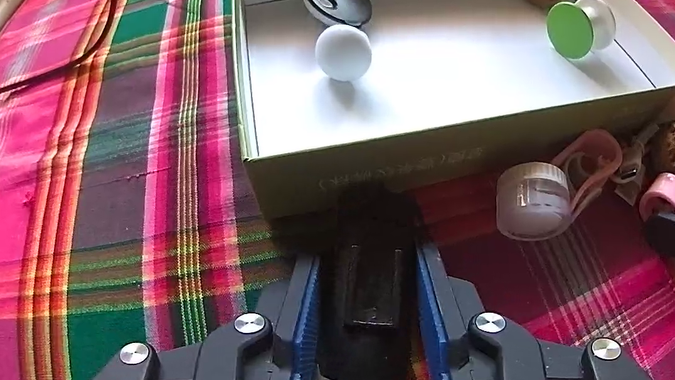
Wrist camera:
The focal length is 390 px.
1. The arm sets a ruler down so it separates the green-and-white spool from the white knob. Which side of the ruler is the green-and-white spool on in the image, right or left?
right
2. Would the green box seen at (462, 156) mostly fit inside a crop of the image's right half?
yes
3. With the gripper at the image centre, which of its sides is less likely to bump the green-and-white spool, right or left?
left
